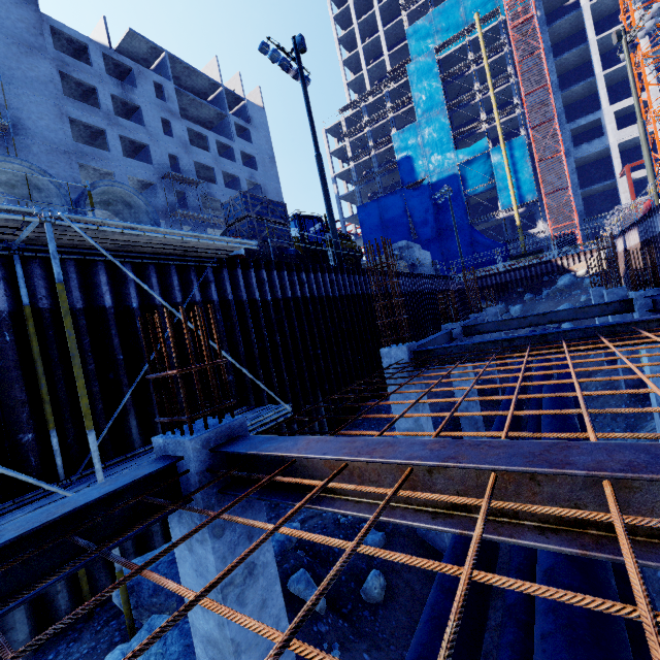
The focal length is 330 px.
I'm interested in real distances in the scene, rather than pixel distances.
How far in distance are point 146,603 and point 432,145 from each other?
53870mm

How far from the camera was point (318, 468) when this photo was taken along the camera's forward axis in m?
2.38

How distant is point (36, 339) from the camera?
211 inches

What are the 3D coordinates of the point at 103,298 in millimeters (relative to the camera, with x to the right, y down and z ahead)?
(-4389, -610, 6398)

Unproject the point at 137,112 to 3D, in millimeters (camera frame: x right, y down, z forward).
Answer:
(-20417, -23044, 35031)

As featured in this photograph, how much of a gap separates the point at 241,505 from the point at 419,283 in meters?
21.3

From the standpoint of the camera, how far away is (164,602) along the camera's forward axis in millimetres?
4645

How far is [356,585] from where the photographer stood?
20.0ft

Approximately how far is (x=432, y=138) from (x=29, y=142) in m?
44.7

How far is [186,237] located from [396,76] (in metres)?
57.1

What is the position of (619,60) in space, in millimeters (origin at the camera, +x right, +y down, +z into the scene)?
(34515, -32177, 39375)

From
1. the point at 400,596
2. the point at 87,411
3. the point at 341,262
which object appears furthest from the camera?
the point at 341,262

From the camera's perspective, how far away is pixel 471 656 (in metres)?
3.48

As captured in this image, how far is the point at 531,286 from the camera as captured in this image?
36.4 m

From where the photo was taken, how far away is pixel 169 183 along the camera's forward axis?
115ft

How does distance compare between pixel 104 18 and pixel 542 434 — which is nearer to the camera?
pixel 542 434

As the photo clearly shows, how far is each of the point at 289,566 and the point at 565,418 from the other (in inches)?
245

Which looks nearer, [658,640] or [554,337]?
[658,640]

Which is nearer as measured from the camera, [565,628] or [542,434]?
[542,434]

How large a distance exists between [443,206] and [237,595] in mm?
50663

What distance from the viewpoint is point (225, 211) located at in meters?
11.9

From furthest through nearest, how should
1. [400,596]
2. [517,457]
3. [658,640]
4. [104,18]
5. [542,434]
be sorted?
[104,18]
[400,596]
[542,434]
[517,457]
[658,640]

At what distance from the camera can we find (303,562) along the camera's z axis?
588cm
